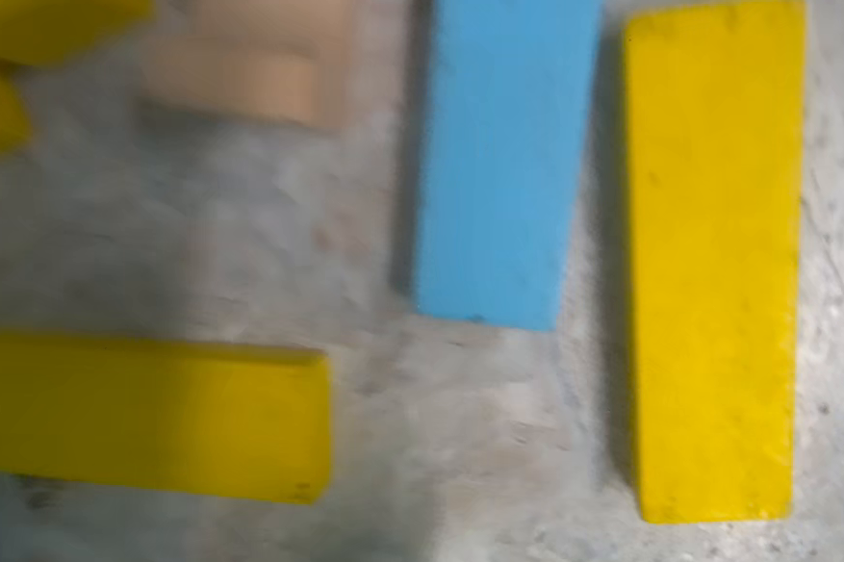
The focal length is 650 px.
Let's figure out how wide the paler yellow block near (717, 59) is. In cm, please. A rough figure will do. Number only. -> 3
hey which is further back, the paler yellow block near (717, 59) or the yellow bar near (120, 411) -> yellow bar
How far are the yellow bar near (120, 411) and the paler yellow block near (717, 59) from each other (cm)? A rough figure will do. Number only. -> 13
